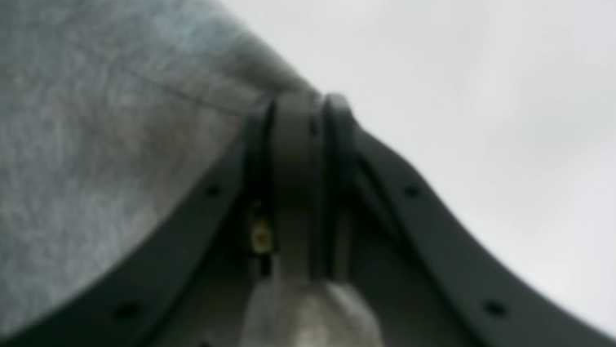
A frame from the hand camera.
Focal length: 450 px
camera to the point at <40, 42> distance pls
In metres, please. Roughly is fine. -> Close to 0.12 m.
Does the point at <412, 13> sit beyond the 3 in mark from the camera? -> Yes
